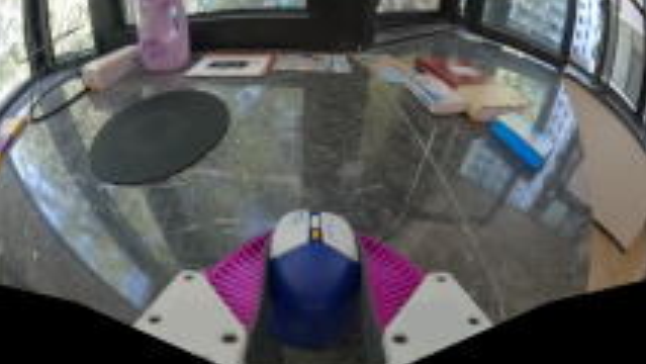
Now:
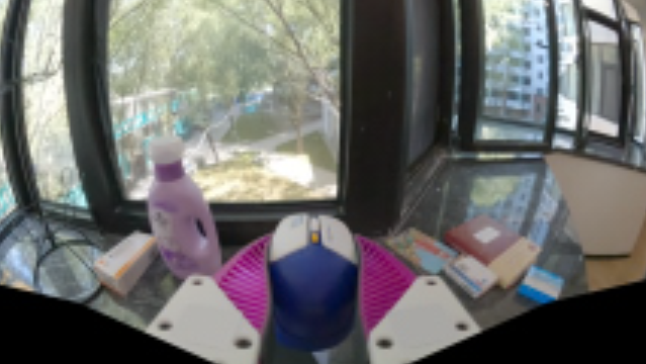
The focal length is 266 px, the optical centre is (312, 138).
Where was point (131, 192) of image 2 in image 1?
[133, 19]
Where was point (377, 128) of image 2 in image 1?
out of view
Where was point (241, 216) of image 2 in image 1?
[215, 17]
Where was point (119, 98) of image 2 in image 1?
out of view
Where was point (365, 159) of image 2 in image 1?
out of view
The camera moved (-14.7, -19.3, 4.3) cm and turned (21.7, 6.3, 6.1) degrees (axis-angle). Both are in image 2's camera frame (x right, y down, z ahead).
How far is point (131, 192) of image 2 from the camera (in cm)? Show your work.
In image 1: (133, 19)
Lens distortion: too large to triangulate
Depth by eye ≈ 53.5 cm
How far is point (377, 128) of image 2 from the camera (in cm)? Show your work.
In image 1: out of view, so can't triangulate
Depth by eye ≈ 48.3 cm
